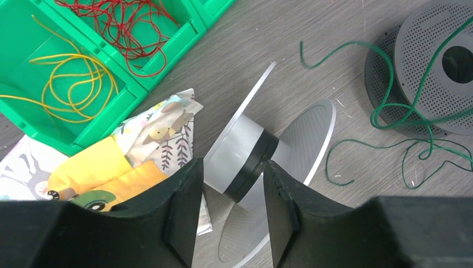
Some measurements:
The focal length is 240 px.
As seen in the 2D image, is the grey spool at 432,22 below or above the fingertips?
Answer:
above
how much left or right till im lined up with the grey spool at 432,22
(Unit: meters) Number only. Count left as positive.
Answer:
-0.278
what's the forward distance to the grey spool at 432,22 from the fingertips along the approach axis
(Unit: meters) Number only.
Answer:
0.254
